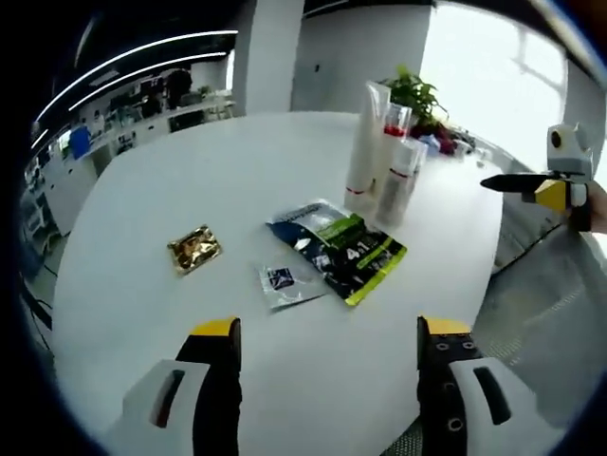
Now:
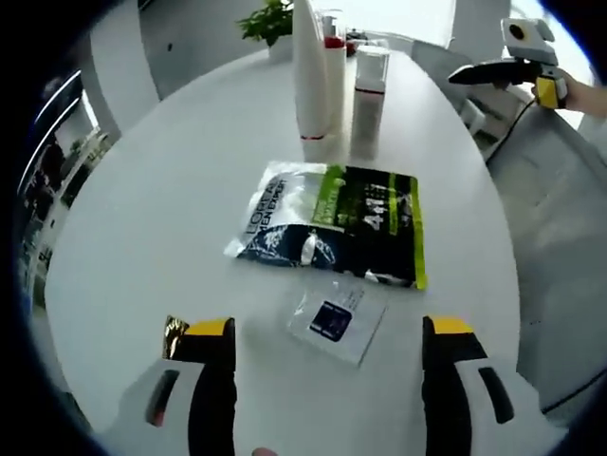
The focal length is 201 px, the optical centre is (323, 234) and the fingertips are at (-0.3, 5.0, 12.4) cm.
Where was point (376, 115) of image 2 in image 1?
[396, 192]
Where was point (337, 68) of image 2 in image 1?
[388, 150]
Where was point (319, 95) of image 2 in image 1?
[364, 163]
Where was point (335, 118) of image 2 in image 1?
[377, 186]
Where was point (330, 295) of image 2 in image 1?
[294, 269]
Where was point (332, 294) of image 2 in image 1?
[296, 270]
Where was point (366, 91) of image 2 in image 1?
[394, 171]
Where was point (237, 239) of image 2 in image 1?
[273, 218]
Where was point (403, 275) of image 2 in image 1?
[344, 290]
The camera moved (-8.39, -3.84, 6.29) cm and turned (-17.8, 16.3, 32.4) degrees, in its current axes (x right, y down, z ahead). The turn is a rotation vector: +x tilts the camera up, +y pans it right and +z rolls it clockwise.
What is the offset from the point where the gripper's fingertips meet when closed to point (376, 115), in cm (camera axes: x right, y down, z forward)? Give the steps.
In image 1: (396, 192)
Lens distortion: large, but it mostly cancels out here
Without the rotation = (396, 192) rotated by (17.8, -16.3, -32.4) degrees = (289, 105)
Disparity in x = 289 − 376 = -87 px
Pixels from centre = 289 − 323 = -34 px
Depth = (focal length × move right − pixels from centre × move ahead) / disparity = (201 × (-8.39) − (-34) × 6.29) / (-87) = (-1686.39 − (-213.86)) / (-87) = -1472.53 / (-87) = 16.9 cm
Right of the camera ≈ 5.2 cm
Down from the camera ≈ -11.7 cm
Offset = (right, down, depth) − fingertips = (5.2, -11.7, 16.9) − (-0.3, 5.0, 12.4) = (5.5, -16.7, 4.5) cm
Between the fingers? no
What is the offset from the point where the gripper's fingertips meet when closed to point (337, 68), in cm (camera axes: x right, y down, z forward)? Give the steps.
In image 1: (388, 150)
Lens distortion: large, but it mostly cancels out here
Without the rotation = (388, 150) rotated by (17.8, -16.3, -32.4) degrees = (253, 57)
Disparity in x = 253 − 337 = -84 px
Pixels from centre = 253 − 323 = -70 px
Depth = (focal length × move right − pixels from centre × move ahead) / disparity = (201 × (-8.39) − (-70) × 6.29) / (-84) = (-1686.39 − (-440.3)) / (-84) = -1246.09 / (-84) = 14.8 cm
Right of the camera ≈ 1.4 cm
Down from the camera ≈ -16.3 cm
Offset = (right, down, depth) − fingertips = (1.4, -16.3, 14.8) − (-0.3, 5.0, 12.4) = (1.7, -21.3, 2.4) cm
Between the fingers? no
